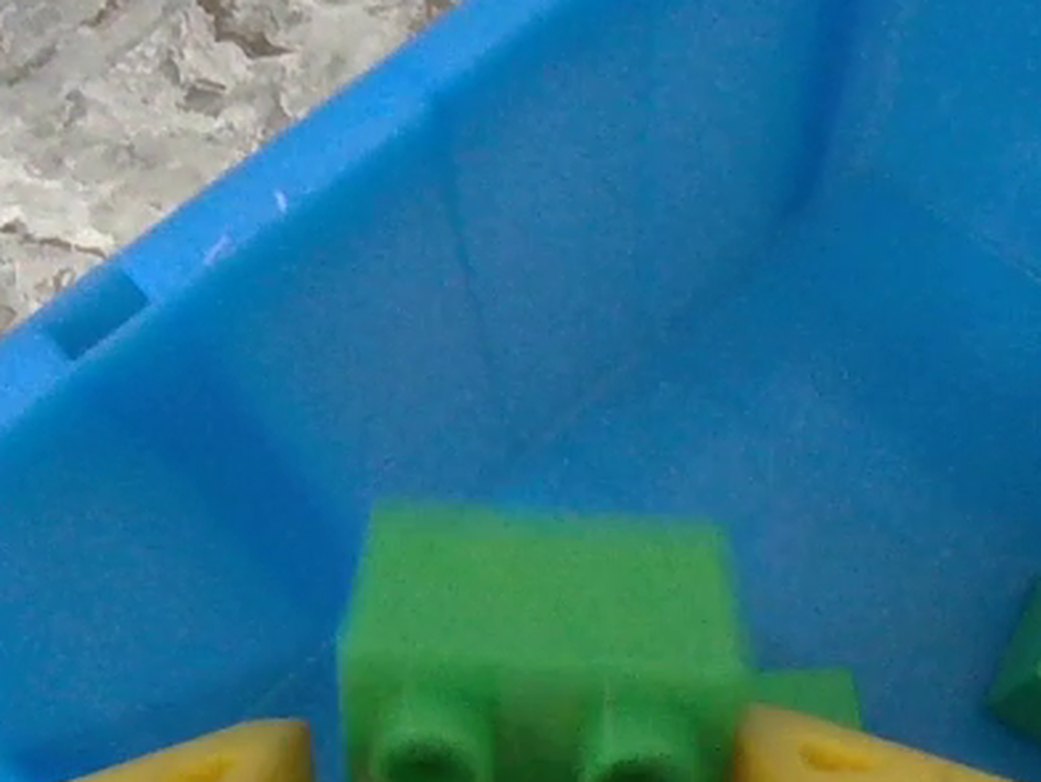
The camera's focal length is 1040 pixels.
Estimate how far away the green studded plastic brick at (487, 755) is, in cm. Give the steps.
Actual size ≈ 3.0 cm
Endpoints: (348, 755), (729, 755)
Size in pixels = 729 − 348 = 381 px
Depth = focal length × actual size / size in pixels = 1040 × 3.0 / 381 = 8.2 cm
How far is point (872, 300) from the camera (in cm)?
22.9
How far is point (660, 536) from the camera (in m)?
0.091
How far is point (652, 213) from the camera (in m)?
0.185
